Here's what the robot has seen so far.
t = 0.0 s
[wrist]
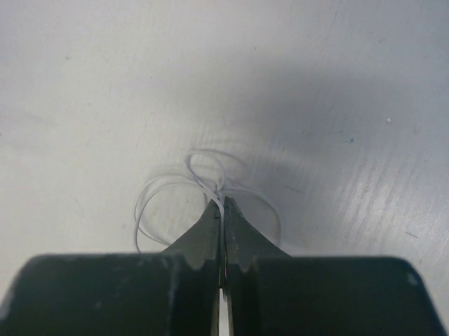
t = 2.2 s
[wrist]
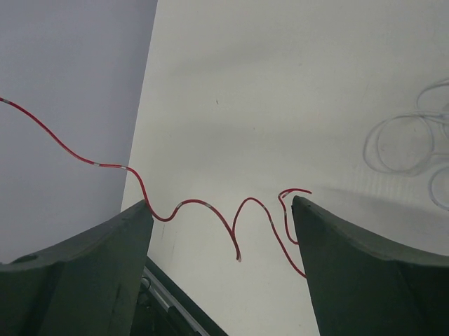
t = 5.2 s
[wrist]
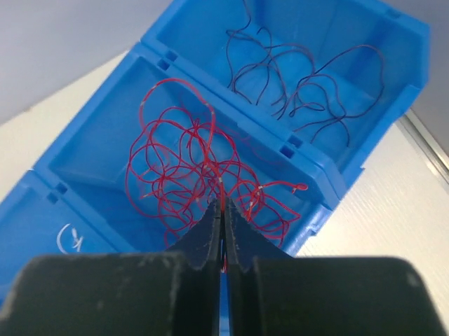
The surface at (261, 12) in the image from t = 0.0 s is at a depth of 145 mm.
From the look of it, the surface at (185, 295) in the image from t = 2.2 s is 382 mm from the camera.
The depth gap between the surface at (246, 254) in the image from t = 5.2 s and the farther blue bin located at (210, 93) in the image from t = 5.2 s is 161 mm.
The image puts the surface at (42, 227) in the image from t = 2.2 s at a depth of 590 mm.
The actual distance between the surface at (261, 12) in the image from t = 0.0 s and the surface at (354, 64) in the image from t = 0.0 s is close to 56 mm.
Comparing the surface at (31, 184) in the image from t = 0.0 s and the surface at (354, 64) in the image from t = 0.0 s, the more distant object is the surface at (31, 184) in the image from t = 0.0 s.
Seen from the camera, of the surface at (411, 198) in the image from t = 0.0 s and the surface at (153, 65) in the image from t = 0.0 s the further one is the surface at (153, 65) in the image from t = 0.0 s.
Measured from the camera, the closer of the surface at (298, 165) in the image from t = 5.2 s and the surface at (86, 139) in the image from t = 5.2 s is the surface at (298, 165) in the image from t = 5.2 s.
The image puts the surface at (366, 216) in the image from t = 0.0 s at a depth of 134 mm.
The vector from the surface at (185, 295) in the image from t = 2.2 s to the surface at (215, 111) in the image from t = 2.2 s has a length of 261 mm.
